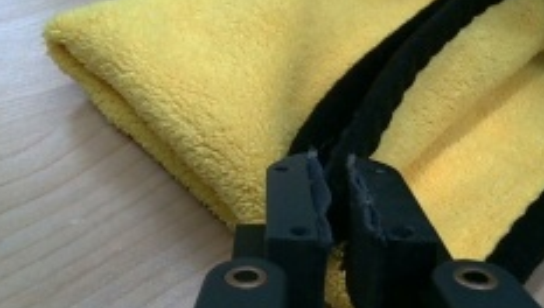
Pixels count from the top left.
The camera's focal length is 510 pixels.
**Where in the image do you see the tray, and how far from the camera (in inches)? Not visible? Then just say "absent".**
absent

